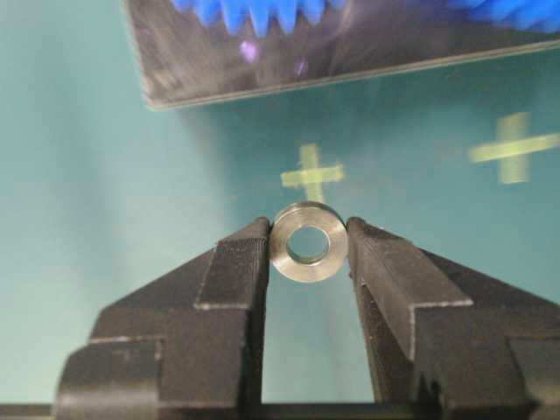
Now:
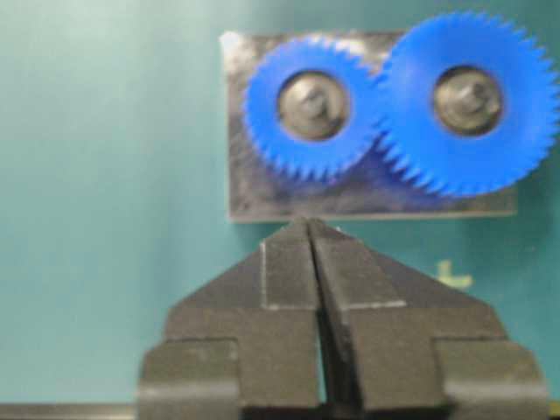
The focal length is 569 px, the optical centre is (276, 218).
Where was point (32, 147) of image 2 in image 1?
out of view
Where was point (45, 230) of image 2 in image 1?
out of view
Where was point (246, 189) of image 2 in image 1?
[169, 54]
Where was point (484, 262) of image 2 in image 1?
out of view
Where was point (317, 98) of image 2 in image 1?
out of view
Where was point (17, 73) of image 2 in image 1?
out of view
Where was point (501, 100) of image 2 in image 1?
out of view
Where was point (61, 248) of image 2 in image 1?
out of view
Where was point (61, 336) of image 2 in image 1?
out of view
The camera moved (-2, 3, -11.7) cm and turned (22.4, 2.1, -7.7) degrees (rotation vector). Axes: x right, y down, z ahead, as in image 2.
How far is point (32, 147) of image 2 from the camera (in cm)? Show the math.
Same point in image 1: out of view, so can't triangulate
Depth by eye ≈ 31.6 cm
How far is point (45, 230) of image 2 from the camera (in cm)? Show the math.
Same point in image 1: out of view, so can't triangulate
Depth by eye ≈ 31.5 cm
